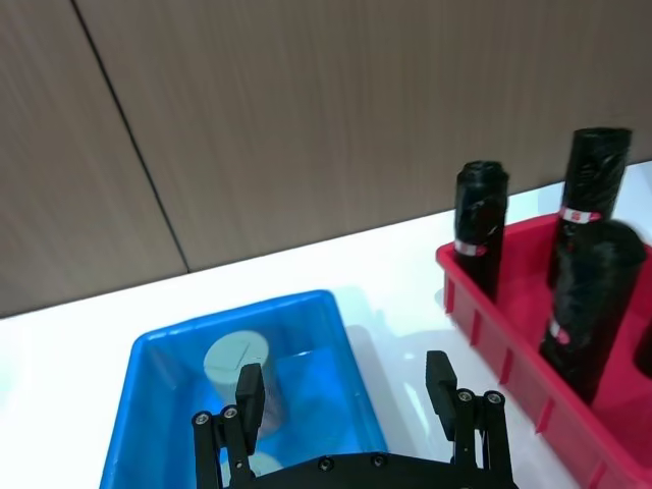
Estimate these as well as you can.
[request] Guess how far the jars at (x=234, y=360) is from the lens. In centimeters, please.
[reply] The camera is 29.3 cm from the jars at (x=234, y=360).
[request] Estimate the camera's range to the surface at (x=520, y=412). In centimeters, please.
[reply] Somewhere near 32.5 cm.
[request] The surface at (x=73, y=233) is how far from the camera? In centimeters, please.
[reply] 47.3 cm from the camera.
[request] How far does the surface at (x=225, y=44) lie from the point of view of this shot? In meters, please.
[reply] Its depth is about 0.411 m.
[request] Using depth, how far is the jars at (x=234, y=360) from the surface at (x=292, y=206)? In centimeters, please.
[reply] Somewhere around 26.8 cm.
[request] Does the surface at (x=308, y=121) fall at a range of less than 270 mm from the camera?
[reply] No.
